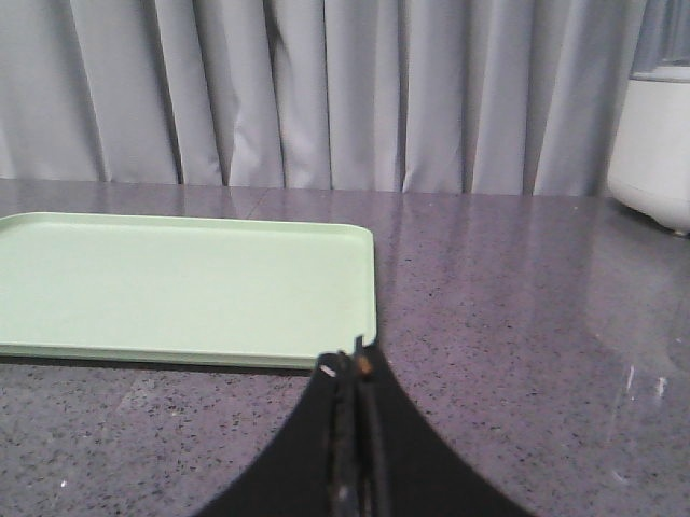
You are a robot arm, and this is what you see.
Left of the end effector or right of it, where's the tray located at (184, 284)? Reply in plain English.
For the tray located at (184, 284), it's left.
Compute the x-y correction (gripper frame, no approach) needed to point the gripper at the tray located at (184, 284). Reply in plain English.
It's 12.8 centimetres to the left and 10.4 centimetres down.
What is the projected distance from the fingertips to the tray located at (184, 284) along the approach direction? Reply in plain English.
It's 28.2 centimetres.
